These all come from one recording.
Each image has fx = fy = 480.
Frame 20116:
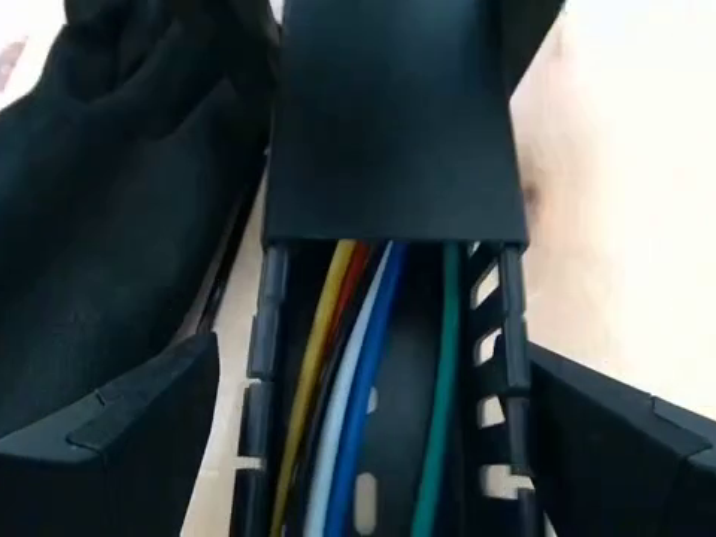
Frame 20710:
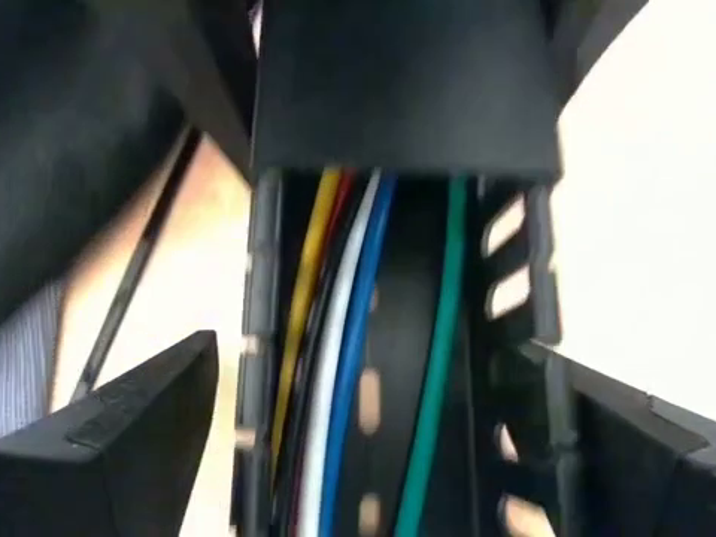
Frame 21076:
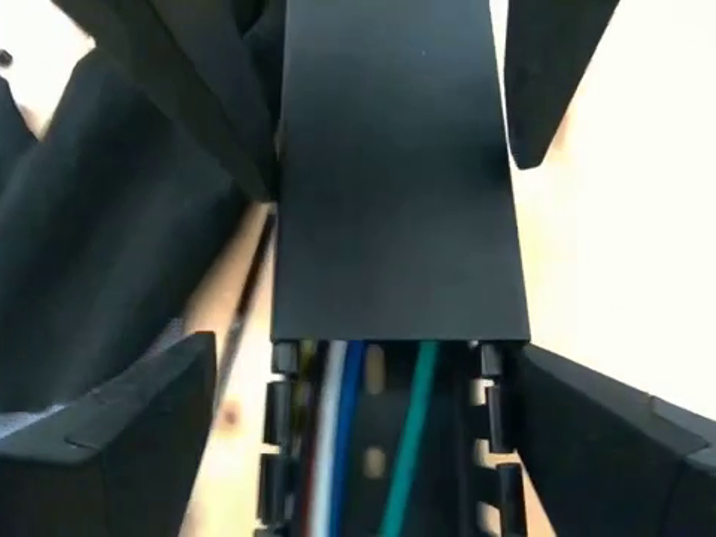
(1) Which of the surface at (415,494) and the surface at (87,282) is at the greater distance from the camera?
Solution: surface at (87,282)
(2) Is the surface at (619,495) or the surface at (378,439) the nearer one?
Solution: surface at (619,495)
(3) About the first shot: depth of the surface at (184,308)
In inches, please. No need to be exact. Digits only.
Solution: 5
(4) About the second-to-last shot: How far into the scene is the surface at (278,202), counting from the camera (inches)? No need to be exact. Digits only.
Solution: 3
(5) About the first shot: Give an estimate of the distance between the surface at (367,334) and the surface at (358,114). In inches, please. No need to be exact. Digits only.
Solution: 2
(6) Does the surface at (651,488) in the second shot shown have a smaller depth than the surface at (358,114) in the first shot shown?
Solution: Yes
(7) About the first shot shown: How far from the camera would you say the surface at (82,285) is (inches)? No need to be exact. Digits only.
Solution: 5
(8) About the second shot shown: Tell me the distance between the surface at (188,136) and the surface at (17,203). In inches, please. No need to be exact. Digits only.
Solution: 2
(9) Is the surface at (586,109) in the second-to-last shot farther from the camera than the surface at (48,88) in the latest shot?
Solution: No
